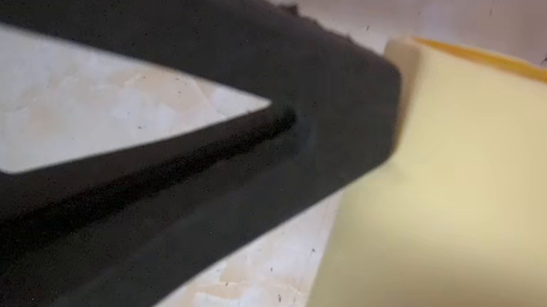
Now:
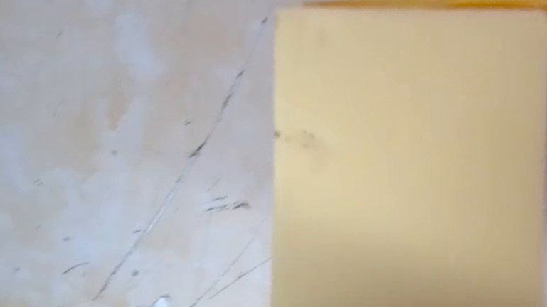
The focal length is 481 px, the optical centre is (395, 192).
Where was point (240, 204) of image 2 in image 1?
hidden
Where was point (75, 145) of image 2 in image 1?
hidden
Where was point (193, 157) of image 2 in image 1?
hidden
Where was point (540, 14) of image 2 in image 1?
moved
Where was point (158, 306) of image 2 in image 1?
hidden
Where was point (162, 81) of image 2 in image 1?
hidden
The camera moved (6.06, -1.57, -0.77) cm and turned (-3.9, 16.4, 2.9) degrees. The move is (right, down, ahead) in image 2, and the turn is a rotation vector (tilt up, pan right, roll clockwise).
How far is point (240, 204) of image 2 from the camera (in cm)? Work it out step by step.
Same point in image 1: hidden, so can't triangulate
Depth ~ 18.5 cm
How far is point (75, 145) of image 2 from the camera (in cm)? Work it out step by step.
Same point in image 1: hidden, so can't triangulate
Depth ~ 18.3 cm
